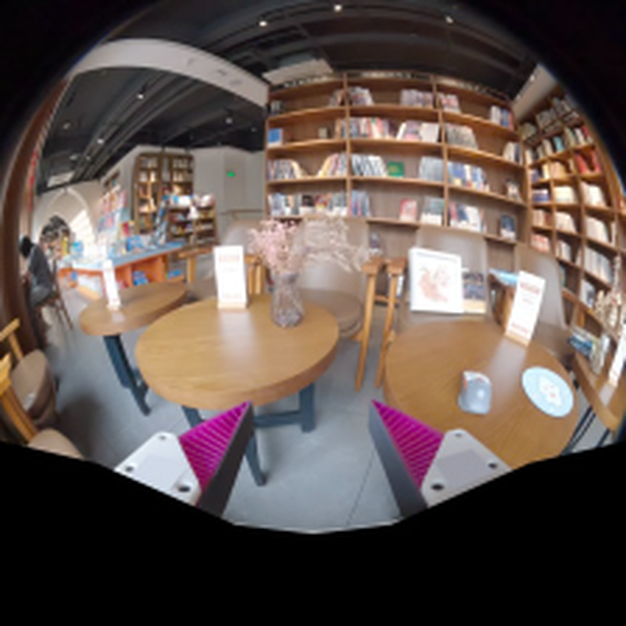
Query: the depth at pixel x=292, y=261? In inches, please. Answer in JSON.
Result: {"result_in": 24.0}
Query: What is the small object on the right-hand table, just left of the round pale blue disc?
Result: It is a computer mouse.
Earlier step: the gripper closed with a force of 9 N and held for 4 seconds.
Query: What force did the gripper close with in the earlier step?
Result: 9 N
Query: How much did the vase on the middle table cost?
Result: Can't tell from the photo.
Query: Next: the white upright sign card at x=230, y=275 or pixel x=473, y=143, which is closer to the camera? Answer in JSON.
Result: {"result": "white upright sign card at x=230, y=275"}
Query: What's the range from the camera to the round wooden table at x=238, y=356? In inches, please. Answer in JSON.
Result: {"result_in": 20.8}
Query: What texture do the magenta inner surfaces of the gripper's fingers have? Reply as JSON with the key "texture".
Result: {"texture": "ridged"}
